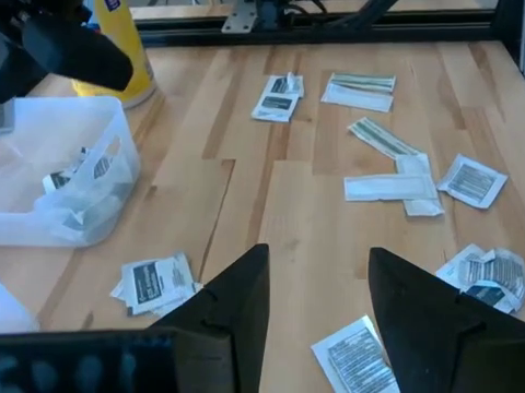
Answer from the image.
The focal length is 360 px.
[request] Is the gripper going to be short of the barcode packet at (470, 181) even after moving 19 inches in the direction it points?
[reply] no
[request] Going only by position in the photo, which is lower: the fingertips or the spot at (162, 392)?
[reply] the spot at (162, 392)
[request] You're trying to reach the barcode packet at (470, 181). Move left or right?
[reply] right
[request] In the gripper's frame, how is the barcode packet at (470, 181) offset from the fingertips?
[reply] right 6.7 inches, down 1.9 inches, forward 9.6 inches
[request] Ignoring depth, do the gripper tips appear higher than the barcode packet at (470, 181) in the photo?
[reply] no
